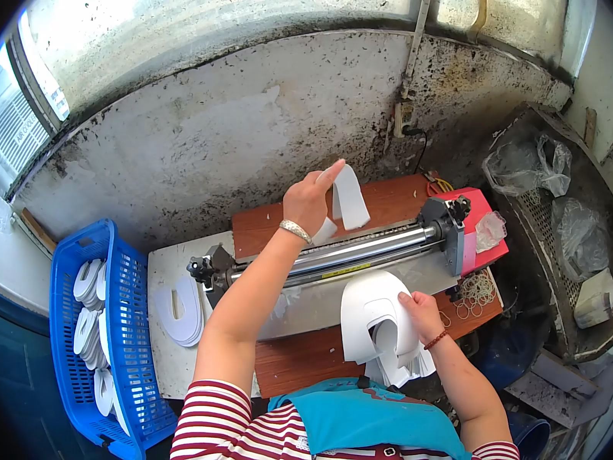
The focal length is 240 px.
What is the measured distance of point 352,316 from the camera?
1.408ft

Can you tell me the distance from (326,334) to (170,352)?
0.510 m

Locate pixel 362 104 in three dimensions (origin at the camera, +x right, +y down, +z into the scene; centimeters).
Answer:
(16.9, -38.6, 63.5)

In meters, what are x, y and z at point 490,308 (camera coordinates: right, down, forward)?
(0.608, 0.267, 0.571)

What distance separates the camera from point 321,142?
0.748 m

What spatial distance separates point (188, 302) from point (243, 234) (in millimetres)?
292

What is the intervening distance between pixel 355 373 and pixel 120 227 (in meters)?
1.059

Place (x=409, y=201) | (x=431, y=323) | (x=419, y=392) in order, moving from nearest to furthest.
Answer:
(x=431, y=323) → (x=409, y=201) → (x=419, y=392)

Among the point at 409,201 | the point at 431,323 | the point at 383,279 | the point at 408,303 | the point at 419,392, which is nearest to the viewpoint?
the point at 431,323

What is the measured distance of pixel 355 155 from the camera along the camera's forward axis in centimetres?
84.3

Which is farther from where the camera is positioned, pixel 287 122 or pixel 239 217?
pixel 239 217

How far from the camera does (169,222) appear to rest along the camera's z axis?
0.891 meters

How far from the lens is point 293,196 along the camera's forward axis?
0.393 meters

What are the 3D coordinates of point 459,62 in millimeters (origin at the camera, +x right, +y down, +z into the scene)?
(496, -551, 502)

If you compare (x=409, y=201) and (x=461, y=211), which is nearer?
(x=461, y=211)

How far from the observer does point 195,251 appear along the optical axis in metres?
0.754

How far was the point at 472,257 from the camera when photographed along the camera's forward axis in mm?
449

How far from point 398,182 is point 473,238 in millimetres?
432

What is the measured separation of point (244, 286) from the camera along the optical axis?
339mm

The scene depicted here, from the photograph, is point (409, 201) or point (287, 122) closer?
point (287, 122)

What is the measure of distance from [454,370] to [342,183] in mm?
432

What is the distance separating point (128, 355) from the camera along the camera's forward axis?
1.723 feet

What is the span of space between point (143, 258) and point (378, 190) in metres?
0.946
